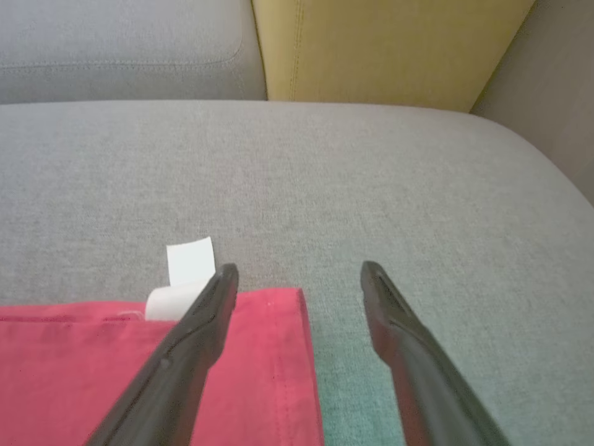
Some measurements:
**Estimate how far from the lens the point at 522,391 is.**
0.148 metres

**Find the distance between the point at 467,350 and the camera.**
0.158 metres

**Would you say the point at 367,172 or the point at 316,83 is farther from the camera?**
the point at 316,83

